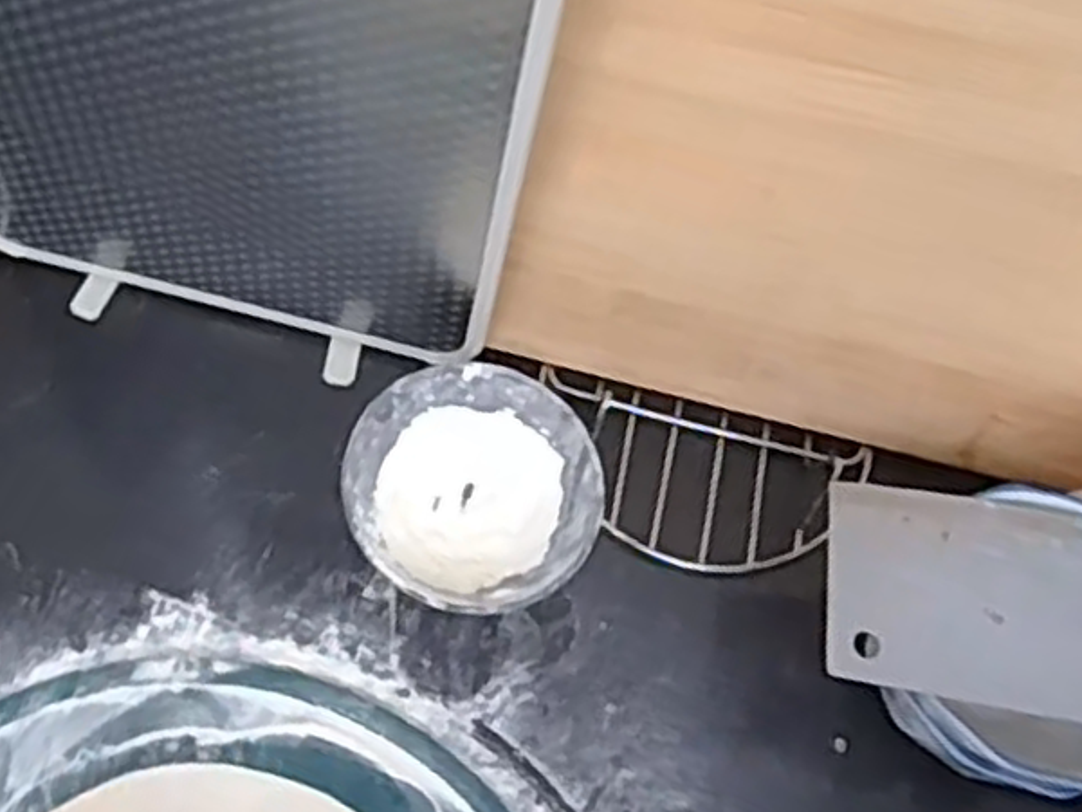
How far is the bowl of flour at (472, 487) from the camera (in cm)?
56.6
